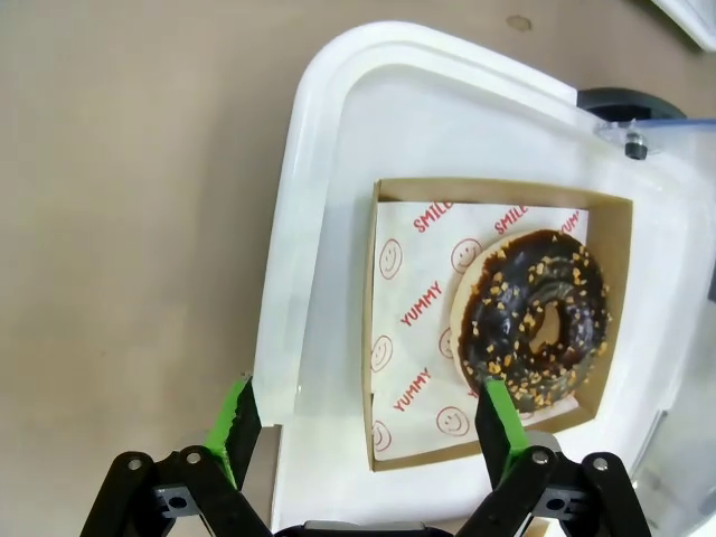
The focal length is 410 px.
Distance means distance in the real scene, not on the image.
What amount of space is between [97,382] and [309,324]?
0.377 ft

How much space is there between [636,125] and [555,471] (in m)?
0.15

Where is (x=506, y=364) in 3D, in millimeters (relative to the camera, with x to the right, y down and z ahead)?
(65, 38, 167)

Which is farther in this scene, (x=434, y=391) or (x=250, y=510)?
(x=434, y=391)

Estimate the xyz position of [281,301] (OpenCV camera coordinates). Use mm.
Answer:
(-30, 9, 155)

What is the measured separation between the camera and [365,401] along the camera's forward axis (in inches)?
6.91

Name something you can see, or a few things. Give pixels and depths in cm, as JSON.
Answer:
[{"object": "dark nut-speckled donut", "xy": [534, 318], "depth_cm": 16.9}]

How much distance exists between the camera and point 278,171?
0.17 m

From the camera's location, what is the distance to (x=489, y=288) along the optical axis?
16.9cm

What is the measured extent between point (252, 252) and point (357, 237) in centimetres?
4.7

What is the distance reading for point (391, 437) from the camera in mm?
205

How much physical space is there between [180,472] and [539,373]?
156 mm

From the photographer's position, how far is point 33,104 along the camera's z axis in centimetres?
13.5

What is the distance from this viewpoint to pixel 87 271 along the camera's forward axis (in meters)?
0.16

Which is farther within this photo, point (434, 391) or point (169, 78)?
point (434, 391)

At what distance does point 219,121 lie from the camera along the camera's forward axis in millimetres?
160

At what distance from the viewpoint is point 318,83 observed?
0.455 feet

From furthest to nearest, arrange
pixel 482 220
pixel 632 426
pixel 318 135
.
pixel 632 426, pixel 482 220, pixel 318 135
